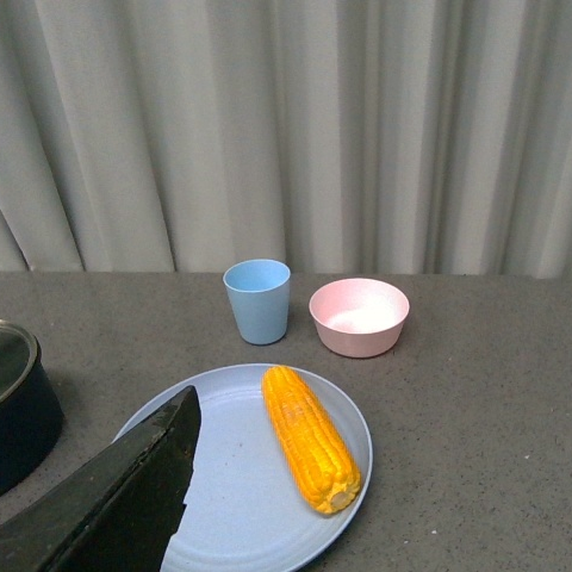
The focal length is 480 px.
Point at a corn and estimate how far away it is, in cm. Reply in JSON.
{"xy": [309, 439], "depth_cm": 38.4}
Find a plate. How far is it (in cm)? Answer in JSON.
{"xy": [223, 478], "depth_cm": 40.6}
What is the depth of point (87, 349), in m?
0.571
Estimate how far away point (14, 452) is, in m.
0.397
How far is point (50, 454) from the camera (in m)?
0.437
